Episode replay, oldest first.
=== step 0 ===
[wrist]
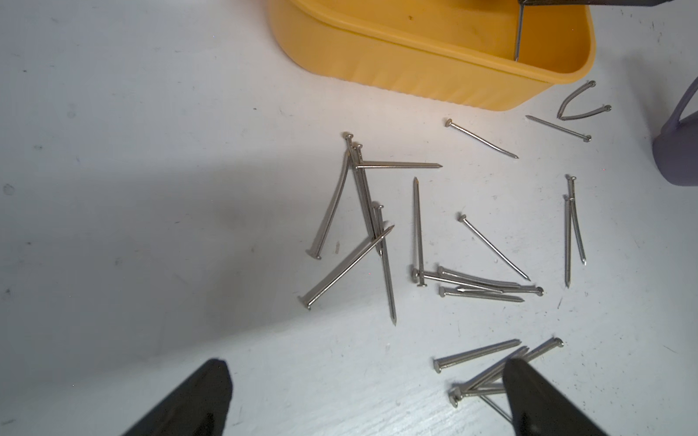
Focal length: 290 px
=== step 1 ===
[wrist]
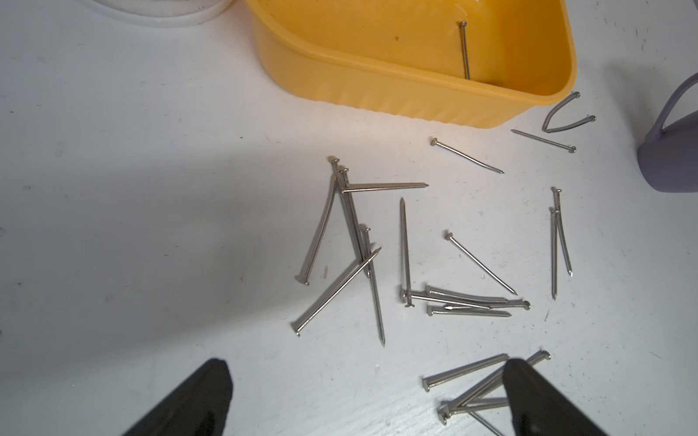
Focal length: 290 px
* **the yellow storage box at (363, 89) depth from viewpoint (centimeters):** 19.3
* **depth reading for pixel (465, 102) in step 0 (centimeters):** 23.0
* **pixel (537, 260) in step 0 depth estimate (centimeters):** 23.2
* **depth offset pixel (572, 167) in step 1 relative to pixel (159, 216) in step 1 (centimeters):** 9.6
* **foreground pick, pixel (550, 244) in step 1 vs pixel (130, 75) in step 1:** pixel (130, 75) in step 1
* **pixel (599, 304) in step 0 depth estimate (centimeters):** 24.0
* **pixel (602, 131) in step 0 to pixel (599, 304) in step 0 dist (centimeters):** 16.7
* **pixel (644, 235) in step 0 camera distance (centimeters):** 27.1
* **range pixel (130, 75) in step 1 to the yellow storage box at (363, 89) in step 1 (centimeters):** 14.7
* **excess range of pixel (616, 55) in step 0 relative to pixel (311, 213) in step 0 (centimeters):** 12.3
